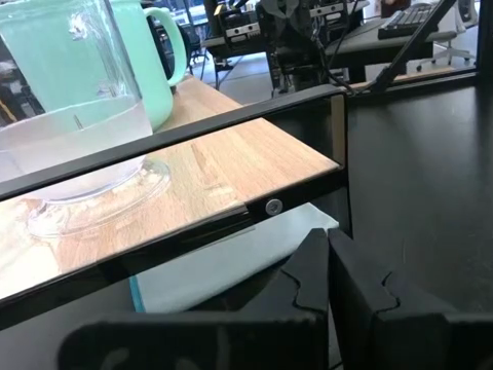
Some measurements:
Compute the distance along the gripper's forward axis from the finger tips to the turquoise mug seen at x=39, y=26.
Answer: 2.5 inches
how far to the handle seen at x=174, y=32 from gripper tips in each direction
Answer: left 4.5 inches, then up 3.3 inches, then forward 8.3 inches
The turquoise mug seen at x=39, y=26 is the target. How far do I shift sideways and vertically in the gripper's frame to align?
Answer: left 4.9 inches, then up 2.9 inches
